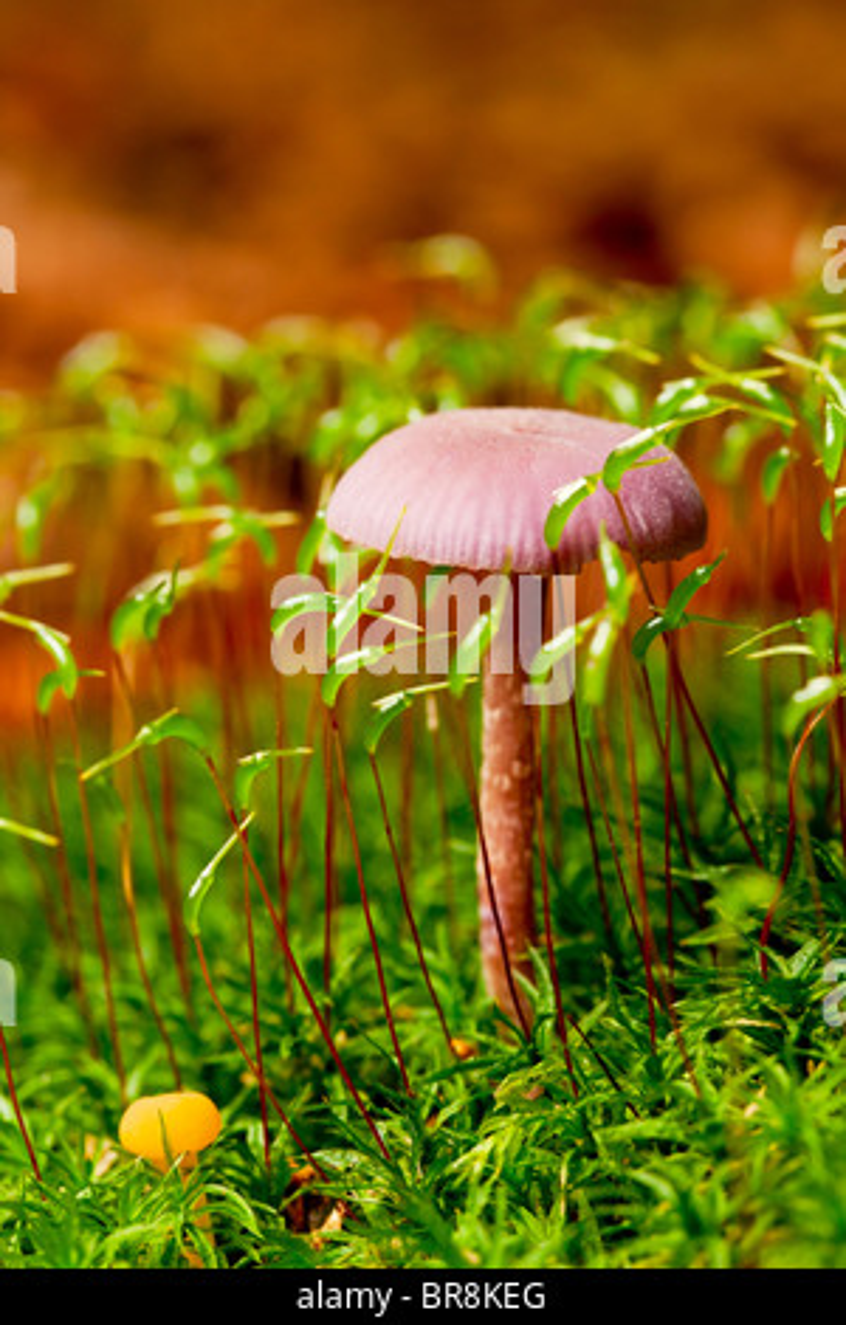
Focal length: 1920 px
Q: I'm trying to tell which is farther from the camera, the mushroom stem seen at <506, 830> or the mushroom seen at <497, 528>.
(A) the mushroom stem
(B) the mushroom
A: A
